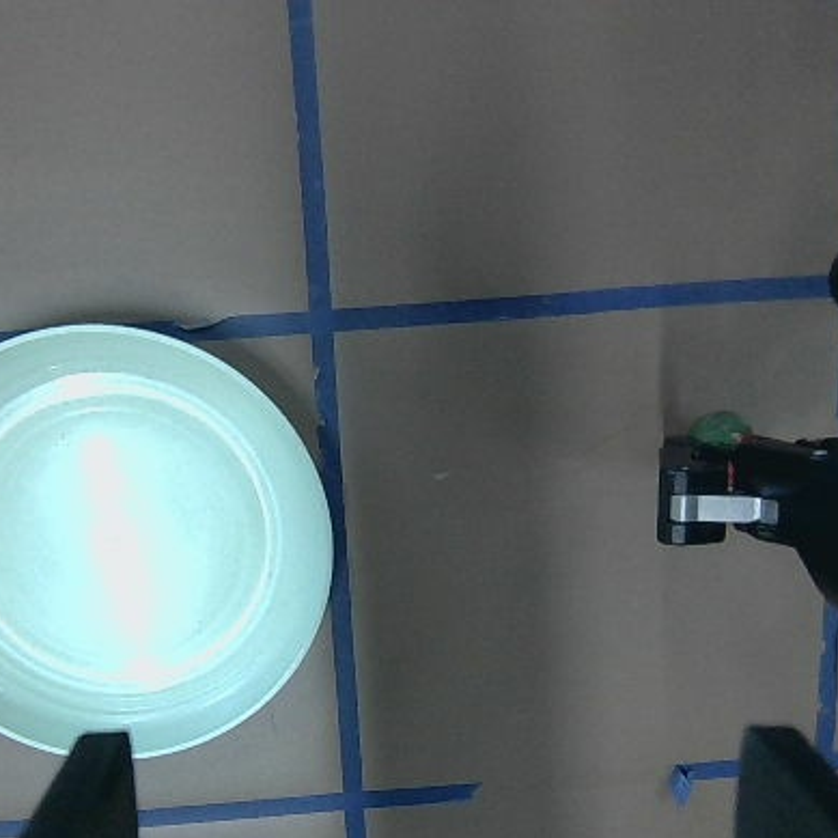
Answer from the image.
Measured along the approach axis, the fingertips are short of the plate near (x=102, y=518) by 29.2 cm.
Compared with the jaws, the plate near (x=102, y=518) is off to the left.
